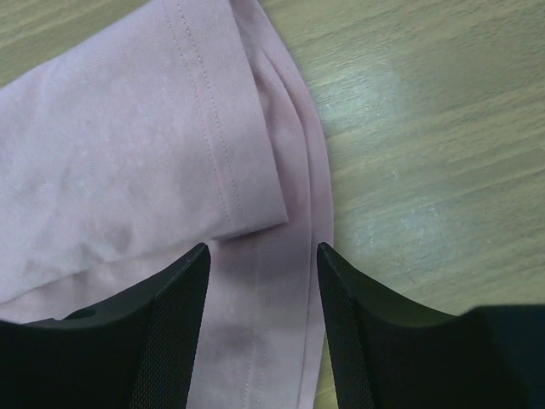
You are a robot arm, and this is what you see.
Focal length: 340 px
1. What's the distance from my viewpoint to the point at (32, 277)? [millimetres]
158 mm
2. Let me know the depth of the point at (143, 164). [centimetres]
14.8 cm
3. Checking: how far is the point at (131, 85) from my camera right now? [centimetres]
14.5 cm
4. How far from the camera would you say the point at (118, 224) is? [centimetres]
15.5 cm
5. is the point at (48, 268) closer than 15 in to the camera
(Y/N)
Y
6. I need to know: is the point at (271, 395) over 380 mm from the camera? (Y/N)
N
